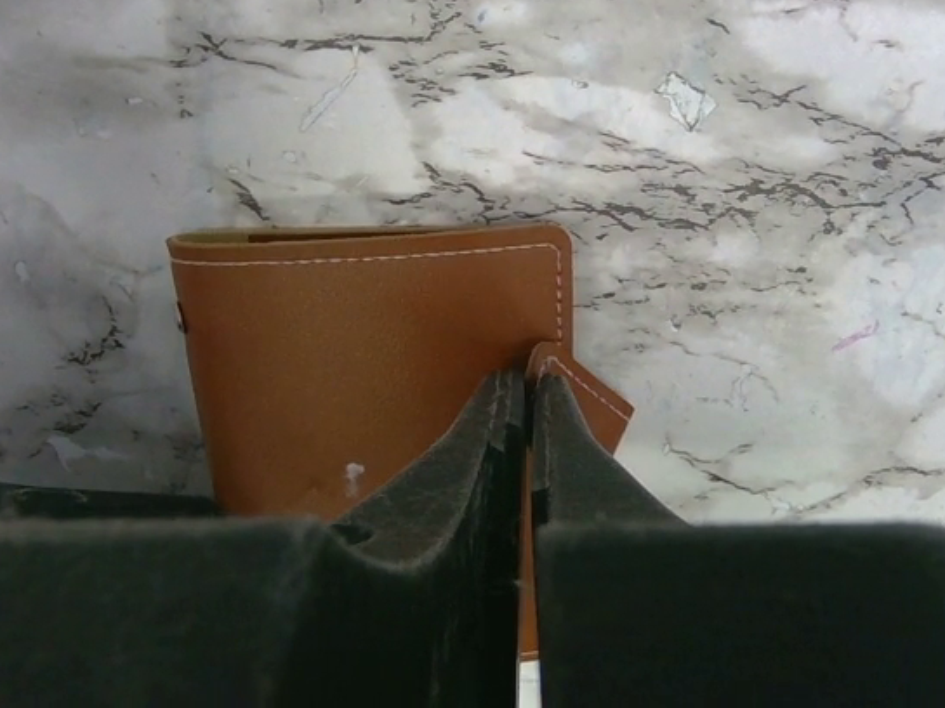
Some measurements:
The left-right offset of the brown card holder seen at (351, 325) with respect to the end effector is 4 centimeters left.
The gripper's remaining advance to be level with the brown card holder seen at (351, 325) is 1 centimeter.
